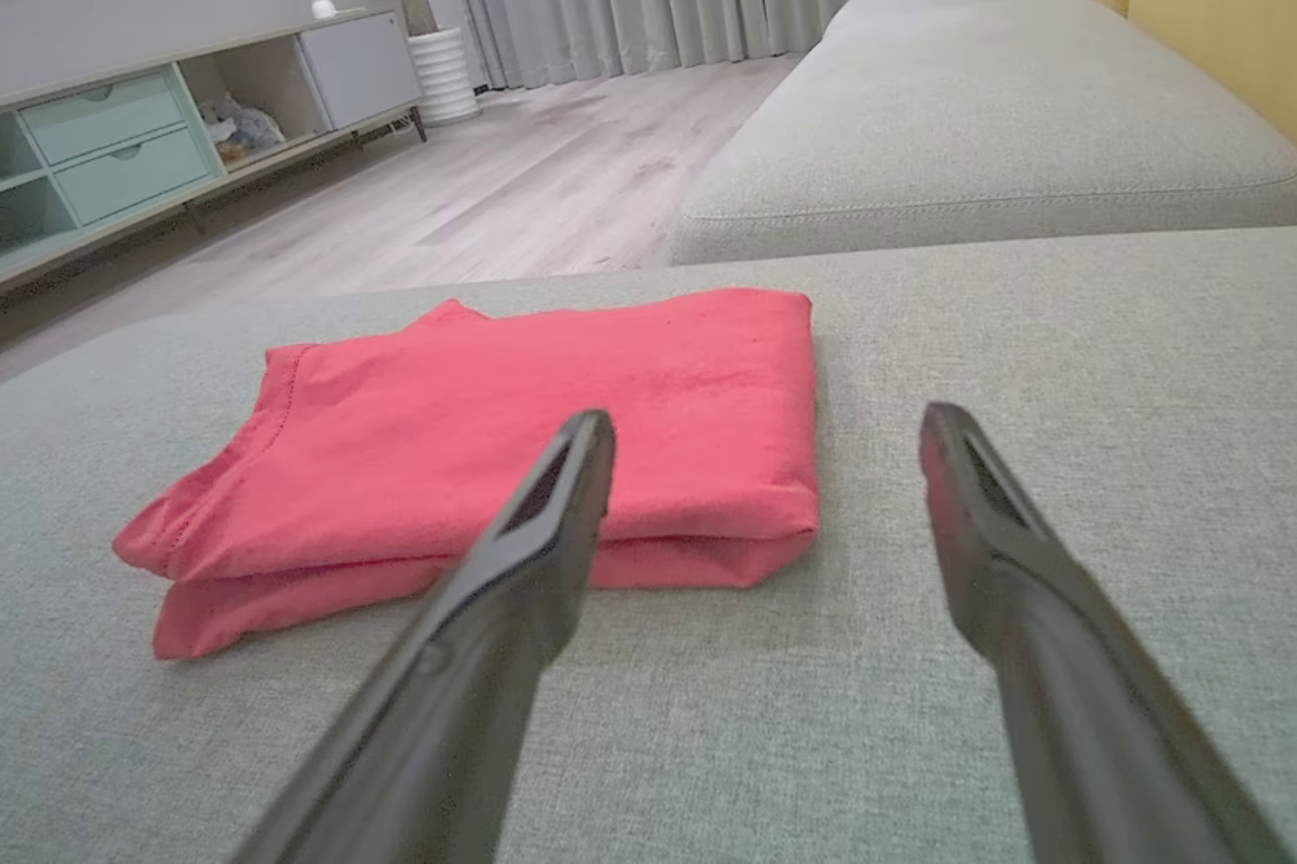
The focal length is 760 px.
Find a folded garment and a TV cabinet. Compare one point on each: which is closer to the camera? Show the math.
Folded garment: at (511, 415), depth ≈ 24.6 cm
TV cabinet: at (0, 170), depth ≈ 166.6 cm
Depths: 24.6 < 166.6
Closer to the camera: folded garment
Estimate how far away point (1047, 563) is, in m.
0.08
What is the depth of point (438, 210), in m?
2.06
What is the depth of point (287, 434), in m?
0.28
